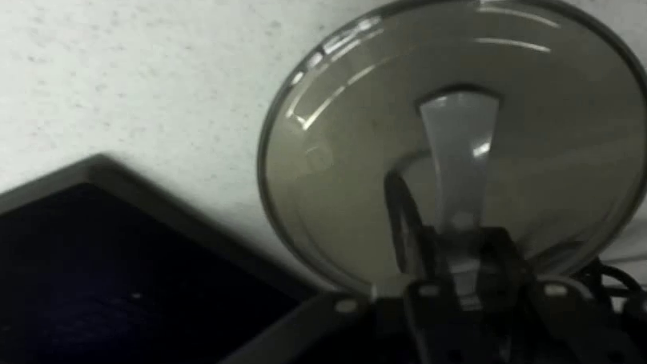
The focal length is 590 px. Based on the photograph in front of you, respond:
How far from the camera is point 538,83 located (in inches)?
6.36

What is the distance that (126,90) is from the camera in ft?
0.78

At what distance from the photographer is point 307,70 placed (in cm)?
16.6

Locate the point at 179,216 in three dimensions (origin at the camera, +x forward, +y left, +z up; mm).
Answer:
(300, 73, -18)

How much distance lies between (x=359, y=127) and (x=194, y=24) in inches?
2.89

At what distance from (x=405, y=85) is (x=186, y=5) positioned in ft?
0.27

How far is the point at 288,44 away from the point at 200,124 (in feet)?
0.21

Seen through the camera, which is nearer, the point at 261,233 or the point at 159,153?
the point at 159,153

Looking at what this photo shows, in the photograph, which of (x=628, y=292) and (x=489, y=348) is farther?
(x=628, y=292)

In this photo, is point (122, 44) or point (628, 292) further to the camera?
point (628, 292)

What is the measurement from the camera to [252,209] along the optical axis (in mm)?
313

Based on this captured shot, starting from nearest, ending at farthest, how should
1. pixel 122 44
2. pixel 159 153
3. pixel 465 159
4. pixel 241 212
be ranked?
1. pixel 465 159
2. pixel 122 44
3. pixel 159 153
4. pixel 241 212

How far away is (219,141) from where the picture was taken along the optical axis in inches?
10.36

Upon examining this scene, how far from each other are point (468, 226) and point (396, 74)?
4.7 cm

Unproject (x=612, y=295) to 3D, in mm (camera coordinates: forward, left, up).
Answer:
(345, -174, -68)

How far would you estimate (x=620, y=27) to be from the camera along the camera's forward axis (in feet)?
0.64

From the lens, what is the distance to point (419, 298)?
0.405ft

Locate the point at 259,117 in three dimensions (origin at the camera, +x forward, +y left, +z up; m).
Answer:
(0.246, 0.026, 0.027)

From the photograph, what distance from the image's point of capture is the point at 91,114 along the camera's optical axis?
9.86 inches

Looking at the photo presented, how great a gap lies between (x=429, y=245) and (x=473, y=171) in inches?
1.00

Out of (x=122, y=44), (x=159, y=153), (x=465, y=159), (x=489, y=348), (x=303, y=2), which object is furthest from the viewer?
(x=159, y=153)

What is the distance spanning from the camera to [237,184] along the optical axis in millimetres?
293

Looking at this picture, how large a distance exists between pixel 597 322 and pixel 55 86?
212 mm
